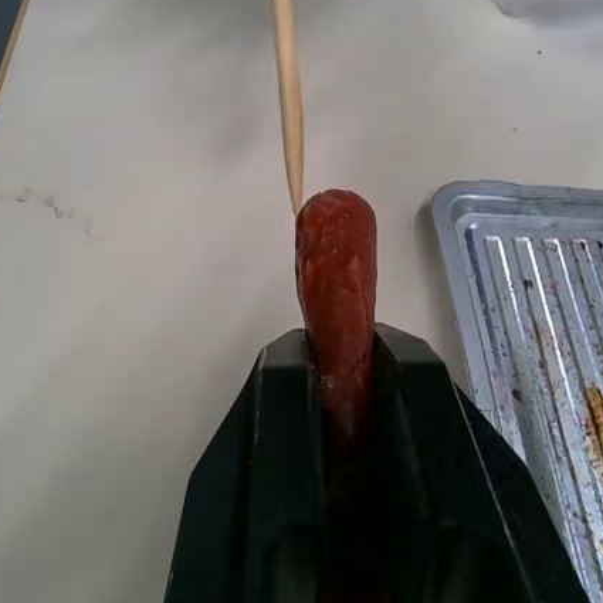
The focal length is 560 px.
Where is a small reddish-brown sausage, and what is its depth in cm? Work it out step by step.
Location: (335, 226)
Endpoints: (336, 190), (336, 441)
Size in the image = 441 − 190 = 251 px
True size ≈ 3.8 cm
Distance = focal length × true size ÷ size in the image = 560 × 3.8 ÷ 251 = 8.5 cm
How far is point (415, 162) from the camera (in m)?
0.245
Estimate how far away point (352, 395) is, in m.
0.078
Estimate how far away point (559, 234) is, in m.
0.229
